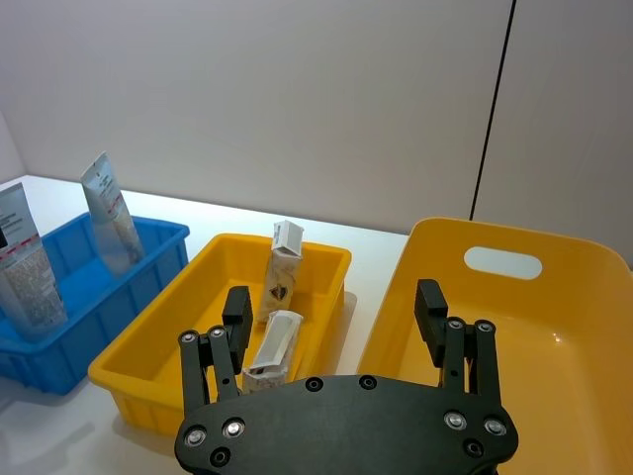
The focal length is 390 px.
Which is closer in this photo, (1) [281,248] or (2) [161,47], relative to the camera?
(1) [281,248]

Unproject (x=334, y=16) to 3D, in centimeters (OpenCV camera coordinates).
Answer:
(2.2, -29.4, 51.5)

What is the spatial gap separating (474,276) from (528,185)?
19.0 cm

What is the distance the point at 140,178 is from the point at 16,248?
427mm

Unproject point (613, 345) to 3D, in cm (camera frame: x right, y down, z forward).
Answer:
(27.4, 10.1, 35.6)

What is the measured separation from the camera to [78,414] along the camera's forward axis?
14.13 inches

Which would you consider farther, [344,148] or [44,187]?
[44,187]

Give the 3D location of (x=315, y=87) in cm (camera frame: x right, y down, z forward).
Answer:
(-0.5, -22.1, 57.3)

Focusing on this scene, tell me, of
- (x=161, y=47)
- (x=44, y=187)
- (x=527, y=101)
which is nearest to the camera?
(x=527, y=101)

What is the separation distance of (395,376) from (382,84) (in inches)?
15.19

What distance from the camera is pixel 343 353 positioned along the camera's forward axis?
426 mm

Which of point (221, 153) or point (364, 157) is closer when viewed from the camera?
point (364, 157)

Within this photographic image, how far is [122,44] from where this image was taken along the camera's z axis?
0.620 metres

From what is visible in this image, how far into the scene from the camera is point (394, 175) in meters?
0.609

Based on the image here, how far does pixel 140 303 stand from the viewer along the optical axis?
1.497 ft

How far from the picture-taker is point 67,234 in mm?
504

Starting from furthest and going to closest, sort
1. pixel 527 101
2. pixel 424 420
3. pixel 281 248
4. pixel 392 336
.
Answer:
pixel 527 101 > pixel 281 248 > pixel 392 336 > pixel 424 420

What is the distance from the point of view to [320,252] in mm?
475

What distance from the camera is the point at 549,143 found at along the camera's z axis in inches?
20.08

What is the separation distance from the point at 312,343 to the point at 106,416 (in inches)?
8.07

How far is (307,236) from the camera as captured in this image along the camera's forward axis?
24.91 inches

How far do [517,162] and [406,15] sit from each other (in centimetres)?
24.8

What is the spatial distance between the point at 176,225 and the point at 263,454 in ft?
1.506
